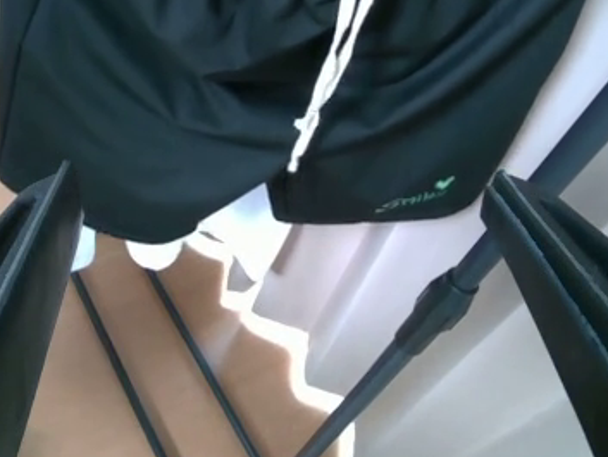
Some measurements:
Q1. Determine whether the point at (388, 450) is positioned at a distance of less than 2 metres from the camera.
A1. Yes

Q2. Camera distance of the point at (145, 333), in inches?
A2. That's 47.0 inches.

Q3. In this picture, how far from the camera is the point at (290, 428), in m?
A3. About 1.173 metres from the camera.

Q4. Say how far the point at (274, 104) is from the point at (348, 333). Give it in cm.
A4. approx 61.9 centimetres

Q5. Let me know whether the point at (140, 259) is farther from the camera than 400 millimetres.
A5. Yes

